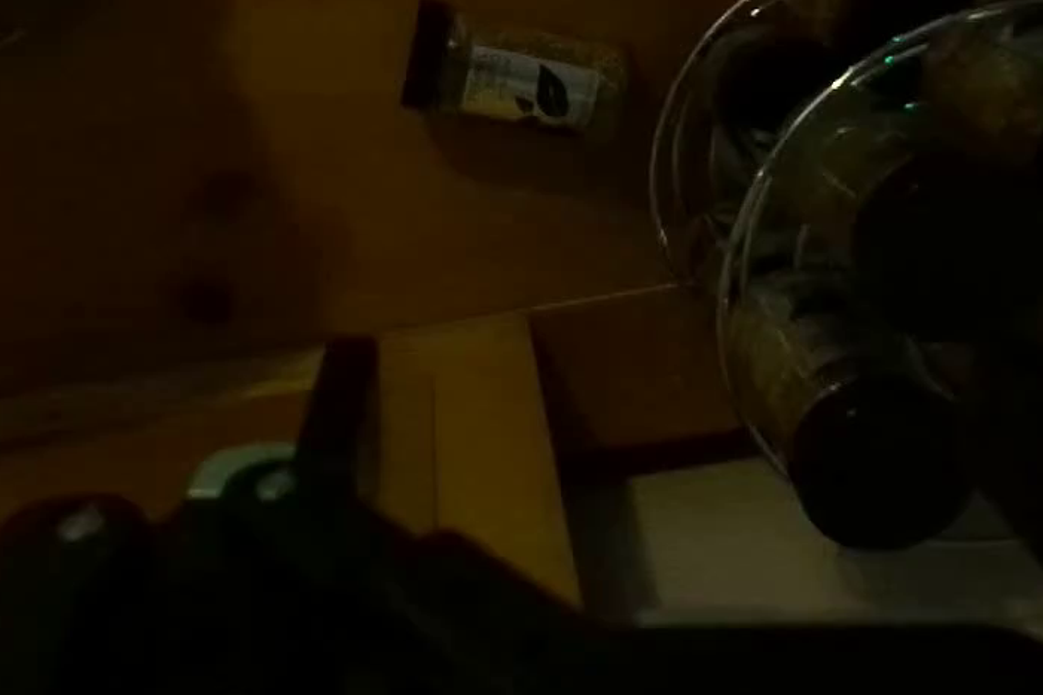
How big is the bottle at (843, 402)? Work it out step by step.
Real size ~ 8.7 cm
Edge pixels: (770, 278), (925, 540)
Size in the image = sqrt((925 - 770)**2 + (540 - 278)**2) = 304 px
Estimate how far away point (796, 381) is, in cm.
29.5
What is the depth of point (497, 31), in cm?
43.3
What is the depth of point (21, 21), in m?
0.409
